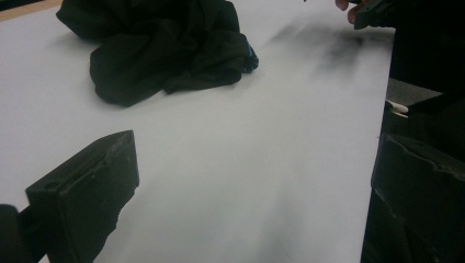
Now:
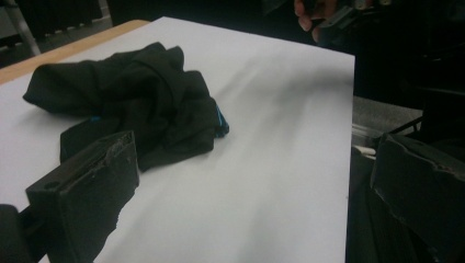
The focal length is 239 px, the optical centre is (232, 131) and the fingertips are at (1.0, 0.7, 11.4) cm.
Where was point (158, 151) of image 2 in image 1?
[185, 76]
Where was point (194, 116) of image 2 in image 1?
[224, 45]
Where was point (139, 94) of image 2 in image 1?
[171, 13]
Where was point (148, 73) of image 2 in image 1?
out of view
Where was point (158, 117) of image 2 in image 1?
[189, 37]
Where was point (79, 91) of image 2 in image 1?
[110, 9]
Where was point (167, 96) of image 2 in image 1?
[199, 16]
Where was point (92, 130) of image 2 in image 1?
[122, 46]
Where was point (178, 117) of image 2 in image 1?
[207, 45]
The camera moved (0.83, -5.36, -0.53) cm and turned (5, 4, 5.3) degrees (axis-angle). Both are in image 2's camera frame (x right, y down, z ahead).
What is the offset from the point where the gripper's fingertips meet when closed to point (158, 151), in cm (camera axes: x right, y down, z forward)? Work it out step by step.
Same point in image 1: (185, 76)
Lens distortion: small
Without the rotation = (185, 76) rotated by (-5, -4, -5.3) degrees = (164, 102)
Parallax in y = 102 − 151 = -49 px
Pixels from centre = 102 − 131 = -29 px
Depth = (focal length × move down − pixels from centre × move ahead) ÷ parallax = (239 × (-5.36) − (-29) × (-0.53)) ÷ (-49) = (-1281.04 − 15.37) ÷ (-49) = -1296.41 ÷ (-49) = 26.5 cm
Right of the camera = (x − centre x) × depth ÷ focal length = (158 − 232) × 26.5 ÷ 239 = -8.2 cm
Down from the camera = (y − centre y) × depth ÷ focal length = (151 − 131) × 26.5 ÷ 239 = 2.2 cm
From the fingertips = (right, down, depth) − fingertips = (-8.2, 2.2, 26.5) − (1.0, 0.7, 11.4) = (-9.2, 1.5, 15.1) cm
Is that point where the fingertips would close? no
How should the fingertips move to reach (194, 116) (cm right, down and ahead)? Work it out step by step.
Same point in image 1: (224, 45)
Lens distortion: small
Without the rotation = (224, 45) rotated by (-5, -4, -5.3) degrees = (201, 69)
Parallax in y = 69 − 116 = -47 px
Pixels from centre = 69 − 131 = -62 px
Depth = (focal length × move down − pixels from centre × move ahead) ÷ parallax = (239 × (-5.36) − (-62) × (-0.53)) ÷ (-47) = (-1281.04 − 32.86) ÷ (-47) = -1313.9 ÷ (-47) = 28.0 cm
Right of the camera = (x − centre x) × depth ÷ focal length = (194 − 232) × 28.0 ÷ 239 = -4.5 cm
Down from the camera = (y − centre y) × depth ÷ focal length = (116 − 131) × 28.0 ÷ 239 = -1.8 cm
From the fingertips = (right, down, depth) − fingertips = (-4.5, -1.8, 28.0) − (1.0, 0.7, 11.4) = (-5.5, -2.5, 16.6) cm
Is that point where the fingertips would close? no
